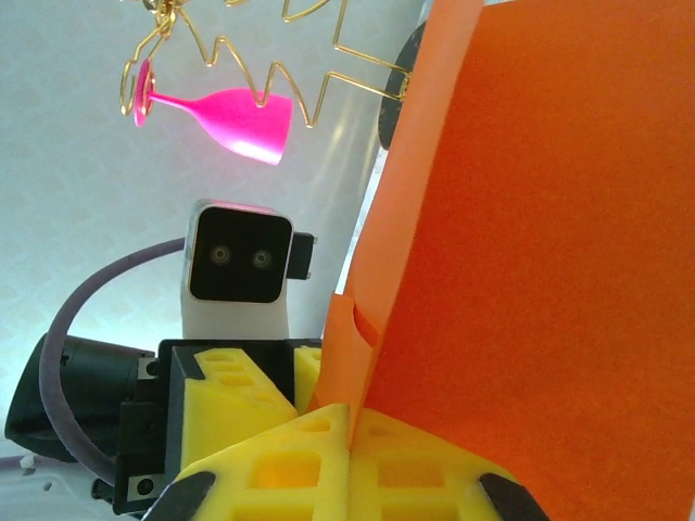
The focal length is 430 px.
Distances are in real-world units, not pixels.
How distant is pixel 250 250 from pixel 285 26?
0.51 meters

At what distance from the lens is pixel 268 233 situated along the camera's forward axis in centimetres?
19.1

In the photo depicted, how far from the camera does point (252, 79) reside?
1.765ft

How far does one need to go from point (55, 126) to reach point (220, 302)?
1.664 feet

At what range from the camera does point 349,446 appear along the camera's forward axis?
0.07m

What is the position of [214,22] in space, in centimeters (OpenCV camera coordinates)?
(-17.5, -31.9, 55.9)

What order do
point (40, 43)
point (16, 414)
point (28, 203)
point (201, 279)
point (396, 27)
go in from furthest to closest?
1. point (396, 27)
2. point (28, 203)
3. point (40, 43)
4. point (16, 414)
5. point (201, 279)

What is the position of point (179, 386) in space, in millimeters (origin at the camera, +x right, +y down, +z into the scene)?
(-52, 38, 132)

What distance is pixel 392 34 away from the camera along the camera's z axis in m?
0.62

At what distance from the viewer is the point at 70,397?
8.38 inches

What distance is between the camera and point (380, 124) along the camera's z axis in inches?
22.13

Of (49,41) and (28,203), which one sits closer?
(49,41)

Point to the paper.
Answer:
(543, 271)

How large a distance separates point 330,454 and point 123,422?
0.13 m

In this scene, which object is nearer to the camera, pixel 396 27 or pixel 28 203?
pixel 28 203

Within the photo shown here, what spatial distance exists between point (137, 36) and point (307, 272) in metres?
0.51

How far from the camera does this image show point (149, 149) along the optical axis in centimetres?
57.9

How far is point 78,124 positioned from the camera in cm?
54.7
